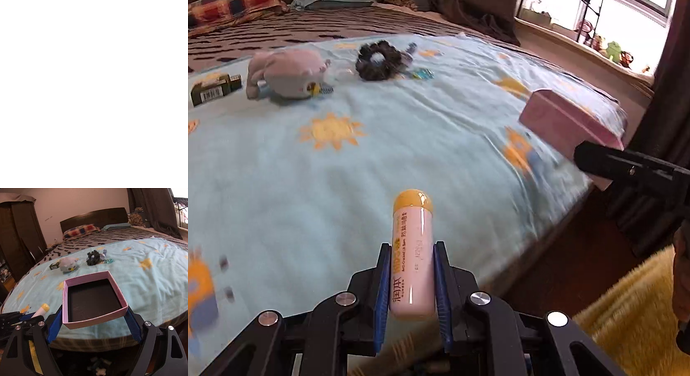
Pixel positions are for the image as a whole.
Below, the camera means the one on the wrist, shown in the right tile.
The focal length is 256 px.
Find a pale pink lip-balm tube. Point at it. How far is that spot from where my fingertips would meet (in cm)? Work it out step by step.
Where the fingertips would meet: pixel (412, 253), depth ≈ 13.1 cm
Pale pink lip-balm tube: pixel (411, 251), depth ≈ 10.8 cm
Forward = object depth − fingertip depth = 10.8 − 13.1 = -2.3 cm
Right of the fingertips ≈ 0.0 cm
Down from the fingertips ≈ -0.7 cm
Total distance = √(forward² + right² + down²) = √((-2.3)² + 0.0² + (-0.7)²) = 2.4 cm
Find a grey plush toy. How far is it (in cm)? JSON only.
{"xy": [285, 73], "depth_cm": 23.7}
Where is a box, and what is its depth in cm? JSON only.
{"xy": [571, 118], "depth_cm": 12.8}
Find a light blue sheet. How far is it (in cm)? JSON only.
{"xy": [288, 177], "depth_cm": 17.2}
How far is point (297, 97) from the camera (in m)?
0.267
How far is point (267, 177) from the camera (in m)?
0.170
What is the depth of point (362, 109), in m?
0.260
